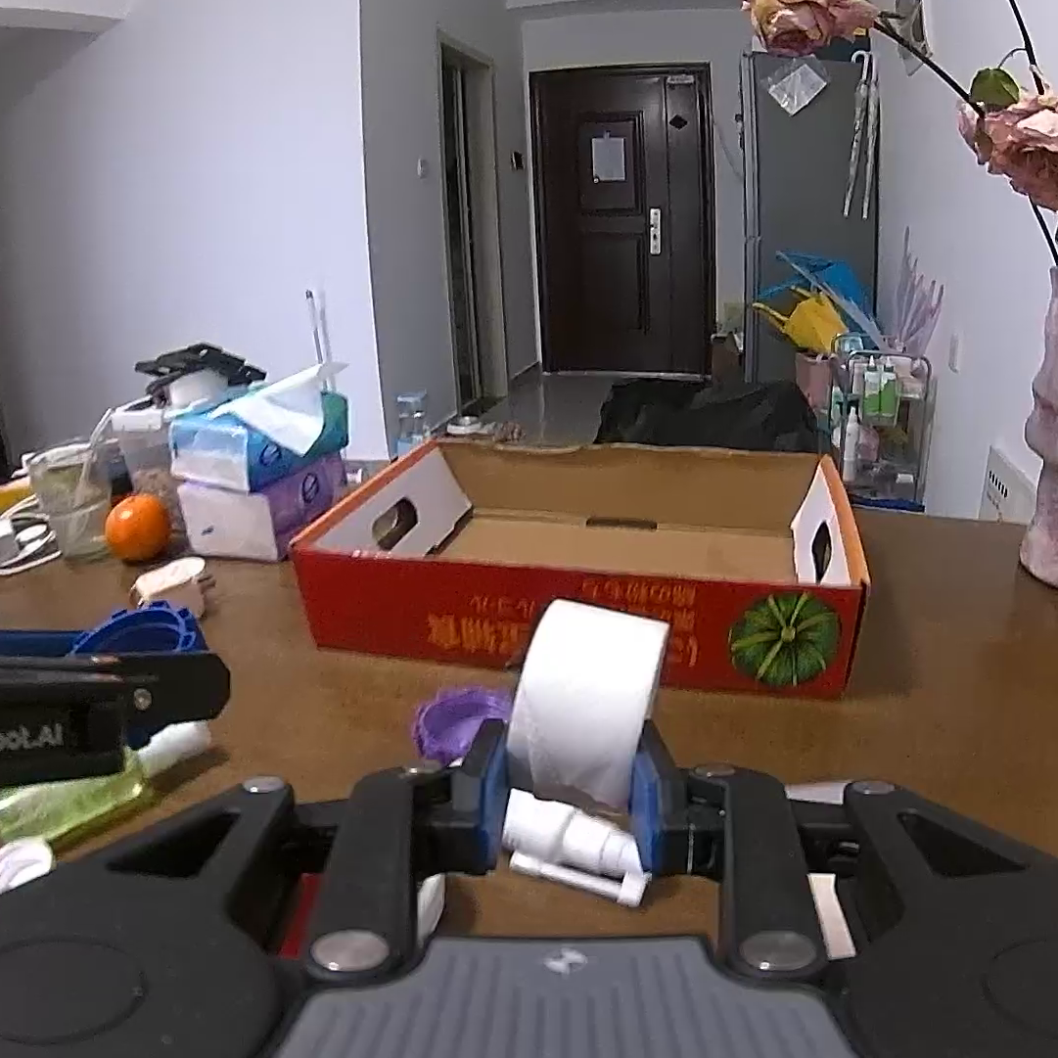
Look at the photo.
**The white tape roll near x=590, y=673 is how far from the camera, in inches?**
Approximately 5.2 in

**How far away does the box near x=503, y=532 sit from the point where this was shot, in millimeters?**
Approximately 606 mm

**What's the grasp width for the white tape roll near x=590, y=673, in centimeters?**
Approximately 2.3 cm

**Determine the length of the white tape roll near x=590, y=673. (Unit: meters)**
Approximately 0.037 m

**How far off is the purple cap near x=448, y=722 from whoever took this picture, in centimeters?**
Approximately 35.8 cm

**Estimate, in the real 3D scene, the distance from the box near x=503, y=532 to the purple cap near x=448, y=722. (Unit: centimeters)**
Approximately 27.0 cm

